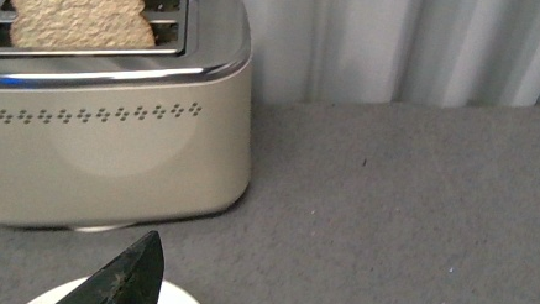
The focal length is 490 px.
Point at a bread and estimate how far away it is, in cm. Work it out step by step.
Location: (71, 8)
Endpoints: (14, 7), (142, 7)
Apparent size = 142 - 14 = 128 px
Physical size ~ 9.1 cm
Depth = focal length * physical size / apparent size = 490 * 9.1 / 128 = 34.8 cm
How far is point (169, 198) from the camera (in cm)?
44.0
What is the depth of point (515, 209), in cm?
53.2
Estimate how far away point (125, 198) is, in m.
0.429
